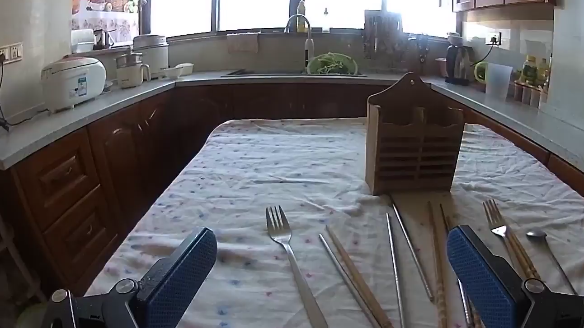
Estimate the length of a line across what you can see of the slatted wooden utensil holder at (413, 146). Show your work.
True size ≈ 19.5 cm
Opposite edges: (414, 192), (416, 74)
Size in pixels = sqrt((416 - 414)^2 + (192 - 74)^2) = 118 px
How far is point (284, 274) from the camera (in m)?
0.268
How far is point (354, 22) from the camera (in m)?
1.988
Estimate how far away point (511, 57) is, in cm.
138.3
